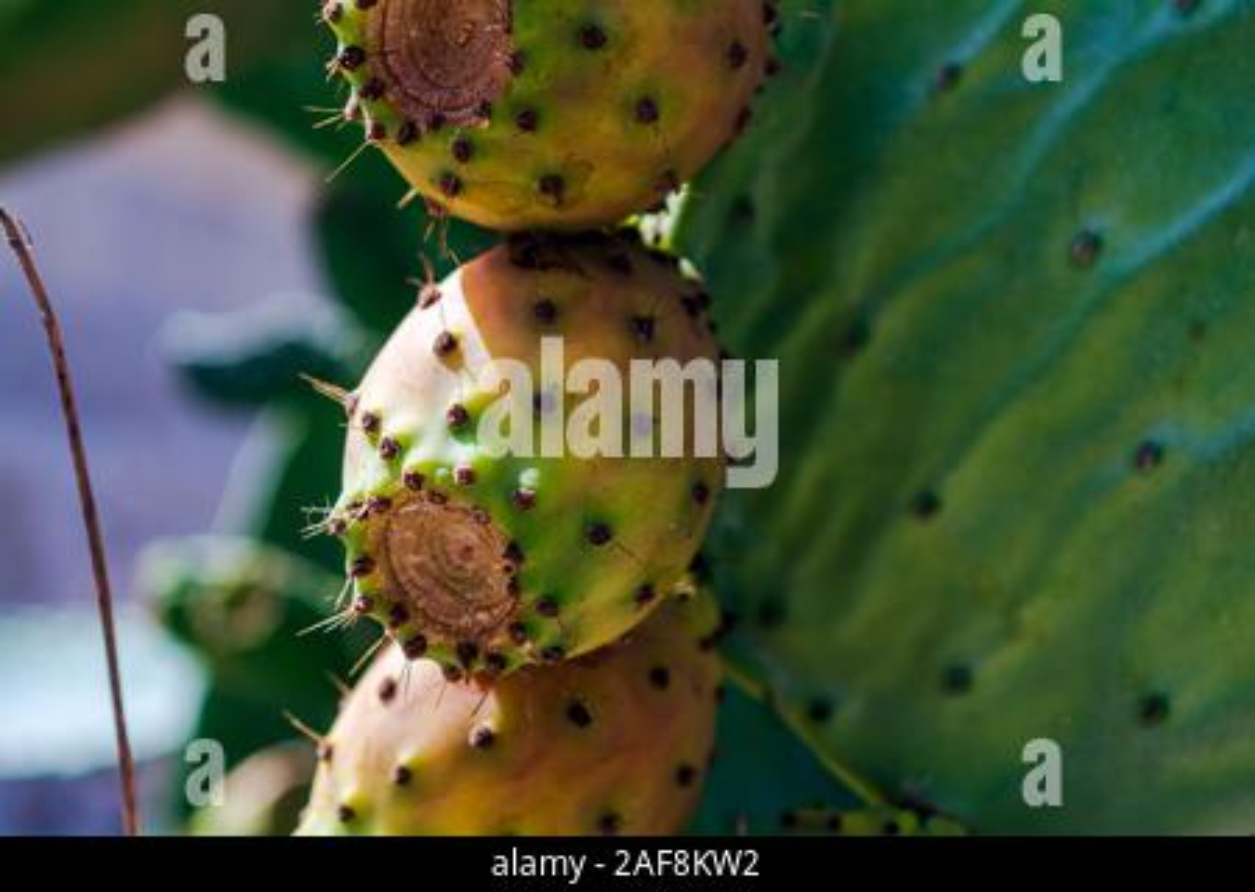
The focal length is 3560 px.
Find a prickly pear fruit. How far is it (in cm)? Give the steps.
Pixel: (522, 508)
Edge pixels: (433, 659), (628, 241)
Apparent span = sqrt((628 - 433)^2 + (659 - 241)^2) = 461 px
Real span: about 6.0 cm
Depth = focal length * real span / apparent span = 3560 * 6.0 / 461 = 46.3 cm
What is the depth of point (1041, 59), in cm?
52.3
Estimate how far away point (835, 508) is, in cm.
55.0
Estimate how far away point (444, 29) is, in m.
0.461
